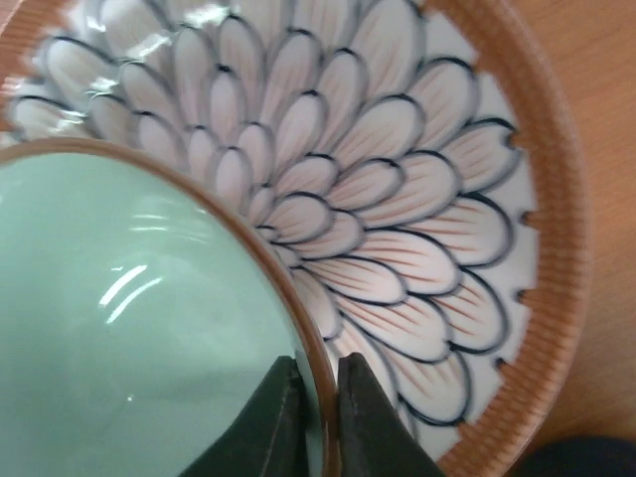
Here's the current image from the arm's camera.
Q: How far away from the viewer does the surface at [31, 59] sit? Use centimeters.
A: Close to 13.1 cm.
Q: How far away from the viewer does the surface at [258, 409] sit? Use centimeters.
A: Close to 6.3 cm.
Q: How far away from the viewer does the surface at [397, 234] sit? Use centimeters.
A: Close to 12.9 cm.
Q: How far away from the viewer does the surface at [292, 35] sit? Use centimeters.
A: Close to 12.6 cm.
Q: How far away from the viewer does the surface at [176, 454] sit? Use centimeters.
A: Close to 12.6 cm.
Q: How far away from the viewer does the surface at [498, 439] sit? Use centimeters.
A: Close to 10.5 cm.
